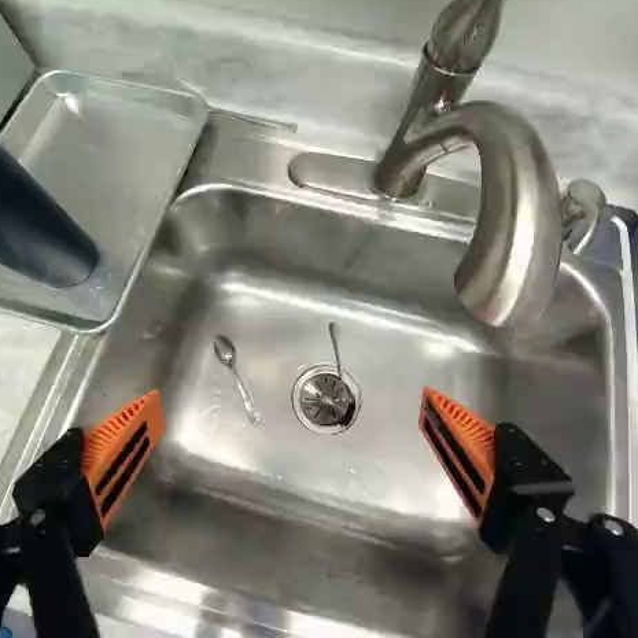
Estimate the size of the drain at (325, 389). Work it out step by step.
Physical size ≈ 10.9 cm
Edge pixels: (325, 365), (325, 432)
Size in pixels = 432 − 365 = 67 px
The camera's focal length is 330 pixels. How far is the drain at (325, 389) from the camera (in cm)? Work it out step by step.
Distance from the camera = focal length × physical size ÷ size in pixels = 330 × 10.9 ÷ 67 = 53.7 cm
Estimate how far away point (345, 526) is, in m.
0.475
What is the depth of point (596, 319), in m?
0.376
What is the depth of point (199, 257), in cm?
49.7
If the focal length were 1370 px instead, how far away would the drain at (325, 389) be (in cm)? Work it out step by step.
Distance from the camera = focal length × physical size ÷ size in pixels = 1370 × 10.9 ÷ 67 = 222.9 cm
